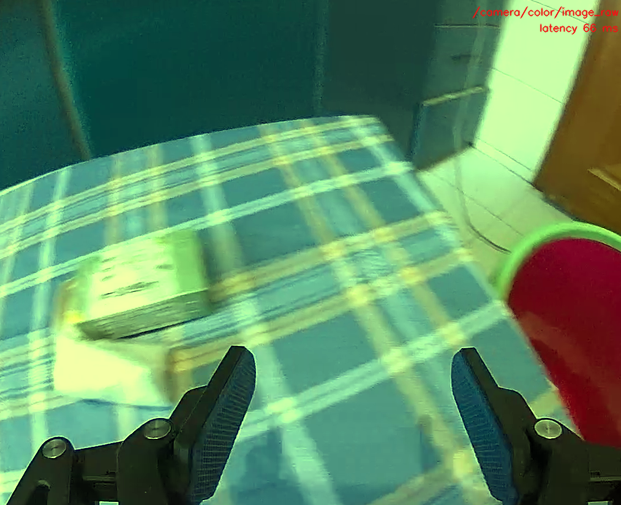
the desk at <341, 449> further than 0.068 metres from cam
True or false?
True

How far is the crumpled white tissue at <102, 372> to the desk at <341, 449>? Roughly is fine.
About 0.13 metres

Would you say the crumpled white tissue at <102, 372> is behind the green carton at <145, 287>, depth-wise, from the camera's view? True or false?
False

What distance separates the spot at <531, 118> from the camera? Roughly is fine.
About 1.09 metres

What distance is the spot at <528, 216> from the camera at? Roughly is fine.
About 1.10 metres

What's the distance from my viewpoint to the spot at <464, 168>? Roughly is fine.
About 1.26 metres

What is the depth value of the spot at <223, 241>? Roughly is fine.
About 0.26 metres

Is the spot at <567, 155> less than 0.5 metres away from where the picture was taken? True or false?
False

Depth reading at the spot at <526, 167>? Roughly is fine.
About 1.21 metres

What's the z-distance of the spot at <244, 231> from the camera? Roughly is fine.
About 0.27 metres

